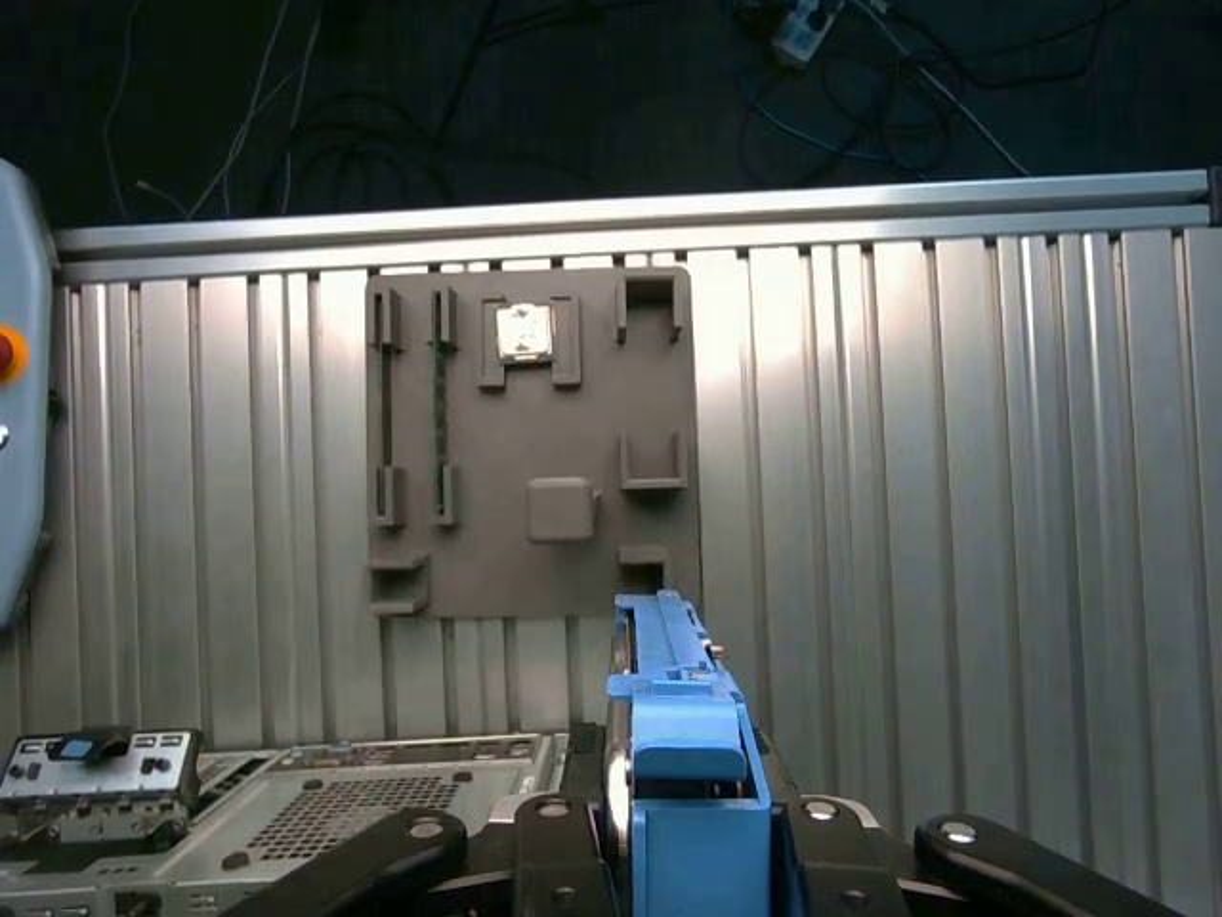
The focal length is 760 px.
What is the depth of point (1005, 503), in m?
0.477
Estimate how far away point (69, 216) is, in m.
1.367
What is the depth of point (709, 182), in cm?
134.5
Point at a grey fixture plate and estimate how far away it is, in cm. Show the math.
Location: (531, 449)
Edge pixels: (527, 271), (536, 617)
Apparent size = √((536 - 527)² + (617 - 271)²) = 346 px
Real size ≈ 21.8 cm
Distance from the camera = focal length × real size / apparent size = 760 × 21.8 / 346 = 47.9 cm
